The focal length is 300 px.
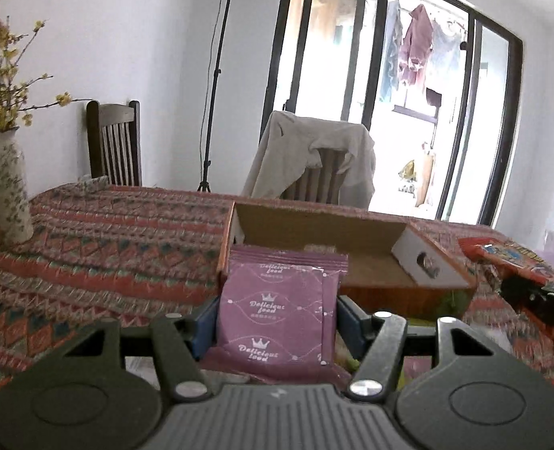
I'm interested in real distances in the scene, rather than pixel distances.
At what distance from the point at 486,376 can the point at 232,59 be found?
6.789ft

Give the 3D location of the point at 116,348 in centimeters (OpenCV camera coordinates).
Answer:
(-4.6, 3.5, 7.1)

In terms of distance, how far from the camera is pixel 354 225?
52.4cm

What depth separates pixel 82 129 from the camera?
73.6 centimetres

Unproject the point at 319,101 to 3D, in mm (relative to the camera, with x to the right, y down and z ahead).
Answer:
(315, -920, 2082)

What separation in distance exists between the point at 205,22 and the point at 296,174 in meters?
1.29

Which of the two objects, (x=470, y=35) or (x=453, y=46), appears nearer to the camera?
(x=470, y=35)

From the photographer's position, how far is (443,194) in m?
2.40

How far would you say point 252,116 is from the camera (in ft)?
6.35

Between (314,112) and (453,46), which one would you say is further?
(453,46)

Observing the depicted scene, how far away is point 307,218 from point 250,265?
1.215 feet

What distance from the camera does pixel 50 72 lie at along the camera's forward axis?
507mm

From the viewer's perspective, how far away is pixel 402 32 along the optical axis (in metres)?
2.30

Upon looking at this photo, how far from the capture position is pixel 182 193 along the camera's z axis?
72.4 centimetres

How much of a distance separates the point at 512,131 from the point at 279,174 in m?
2.56

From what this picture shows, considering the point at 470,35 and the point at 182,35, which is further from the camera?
the point at 470,35

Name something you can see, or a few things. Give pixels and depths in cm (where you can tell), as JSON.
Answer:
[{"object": "flowered vase", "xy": [10, 194]}, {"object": "patterned tablecloth", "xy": [102, 250], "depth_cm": 41.2}, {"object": "open cardboard box", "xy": [322, 242], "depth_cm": 53.1}]

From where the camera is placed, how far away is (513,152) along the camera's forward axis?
2.17 meters
